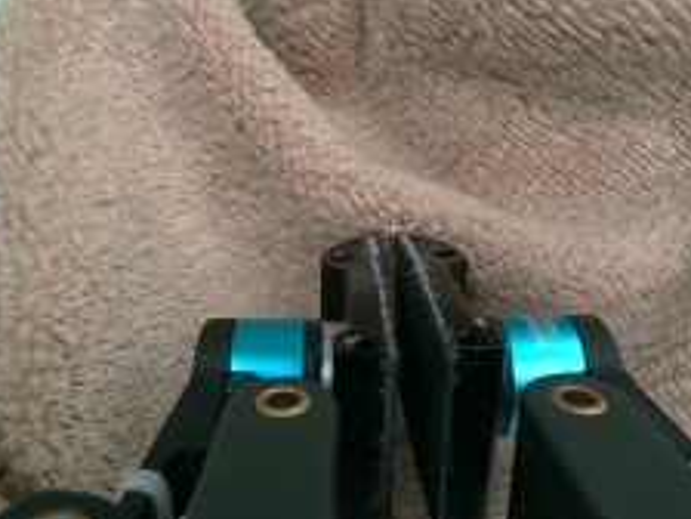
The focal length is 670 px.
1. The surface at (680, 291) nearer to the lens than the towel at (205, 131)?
Yes.
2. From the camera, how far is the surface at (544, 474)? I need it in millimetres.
68 millimetres.
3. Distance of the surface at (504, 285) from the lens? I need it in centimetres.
12.7 centimetres.
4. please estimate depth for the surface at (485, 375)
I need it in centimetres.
8.1 centimetres.
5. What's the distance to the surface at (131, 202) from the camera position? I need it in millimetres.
138 millimetres.
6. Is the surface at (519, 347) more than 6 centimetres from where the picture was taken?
Yes.
